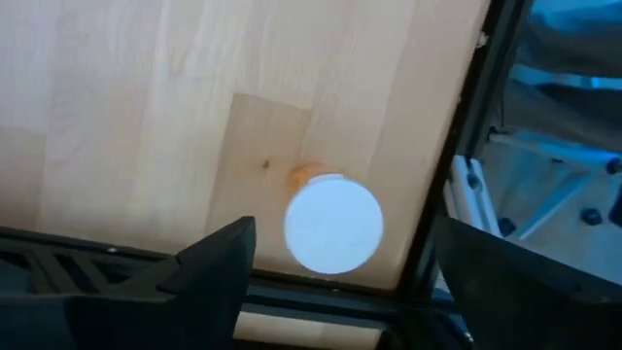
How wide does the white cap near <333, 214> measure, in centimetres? about 4.5 cm
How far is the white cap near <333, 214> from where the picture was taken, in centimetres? about 14.3 cm
